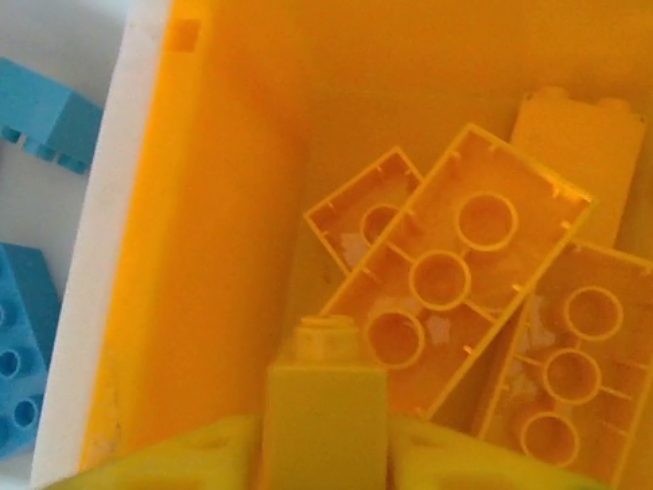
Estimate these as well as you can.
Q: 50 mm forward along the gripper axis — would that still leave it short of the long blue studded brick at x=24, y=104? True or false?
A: true
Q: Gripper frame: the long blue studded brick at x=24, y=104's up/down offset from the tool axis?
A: I'd say 38 mm up.
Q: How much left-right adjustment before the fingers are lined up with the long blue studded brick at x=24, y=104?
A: Maybe 92 mm left.
